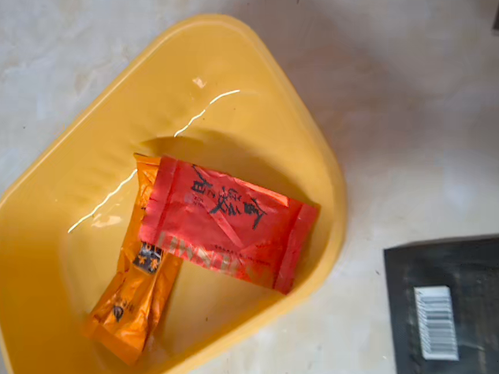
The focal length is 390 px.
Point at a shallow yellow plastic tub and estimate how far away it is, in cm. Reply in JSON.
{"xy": [204, 102], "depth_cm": 27.6}
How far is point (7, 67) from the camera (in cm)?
40.2
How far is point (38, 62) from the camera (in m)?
0.381
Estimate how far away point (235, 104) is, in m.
0.270
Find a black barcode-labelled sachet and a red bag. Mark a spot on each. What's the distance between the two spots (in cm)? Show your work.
Black barcode-labelled sachet: pixel (431, 297), depth ≈ 21.2 cm
Red bag: pixel (235, 227), depth ≈ 23.9 cm
Gap in the image plane ≈ 11.2 cm
Depth gap = 23.9 - 21.2 = 2.7 cm
Total distance = √(gap in the image plane² + depth gap²) = √(11.2² + 2.7²) = 11.5 cm
